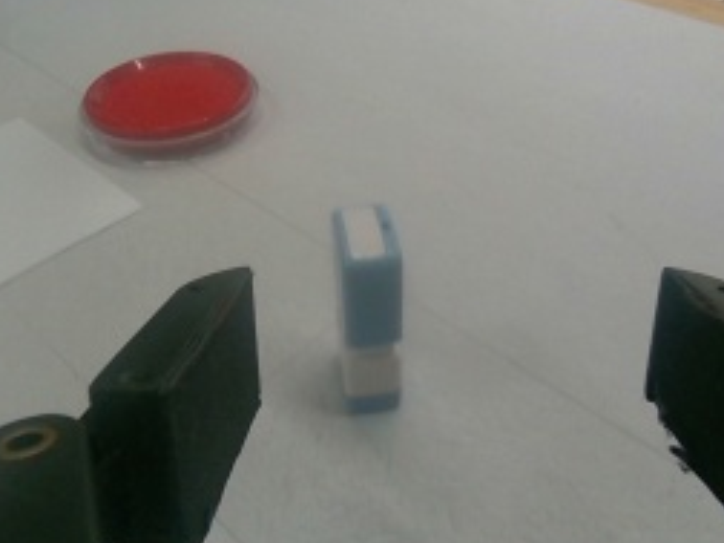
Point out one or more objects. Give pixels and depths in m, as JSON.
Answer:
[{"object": "block", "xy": [366, 308], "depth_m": 0.152}]

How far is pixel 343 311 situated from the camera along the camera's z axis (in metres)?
0.155

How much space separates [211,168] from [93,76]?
0.116 metres

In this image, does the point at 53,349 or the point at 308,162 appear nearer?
the point at 53,349

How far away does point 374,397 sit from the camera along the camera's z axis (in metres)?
0.179

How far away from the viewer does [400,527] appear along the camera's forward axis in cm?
16.0

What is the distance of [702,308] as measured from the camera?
0.272 feet

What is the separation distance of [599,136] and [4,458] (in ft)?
0.903

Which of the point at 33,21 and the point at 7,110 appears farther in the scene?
the point at 33,21

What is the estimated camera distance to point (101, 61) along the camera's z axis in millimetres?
350

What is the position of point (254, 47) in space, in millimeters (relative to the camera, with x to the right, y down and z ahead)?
(-61, -127, 358)

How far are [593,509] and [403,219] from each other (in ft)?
0.418

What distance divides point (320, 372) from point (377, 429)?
0.089 ft

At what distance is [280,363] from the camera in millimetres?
198

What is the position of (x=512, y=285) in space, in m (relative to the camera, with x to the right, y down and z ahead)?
(0.053, 0.005, 0.218)

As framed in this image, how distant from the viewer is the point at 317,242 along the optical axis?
0.238 metres

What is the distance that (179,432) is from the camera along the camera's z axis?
0.071 meters

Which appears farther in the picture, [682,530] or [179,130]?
[179,130]
